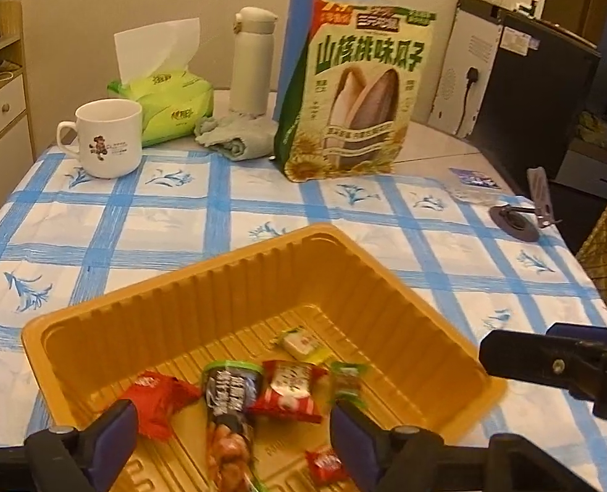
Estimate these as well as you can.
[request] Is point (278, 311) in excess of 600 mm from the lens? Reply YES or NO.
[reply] NO.
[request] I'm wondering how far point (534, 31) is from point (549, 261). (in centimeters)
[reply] Around 61.8 cm.
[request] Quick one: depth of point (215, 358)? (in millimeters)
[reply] That's 346 mm.
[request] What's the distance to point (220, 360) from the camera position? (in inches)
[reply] 12.5 in from the camera.
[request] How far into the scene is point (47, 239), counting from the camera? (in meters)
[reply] Estimated at 0.425 m.
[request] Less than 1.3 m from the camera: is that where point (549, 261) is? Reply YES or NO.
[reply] YES.
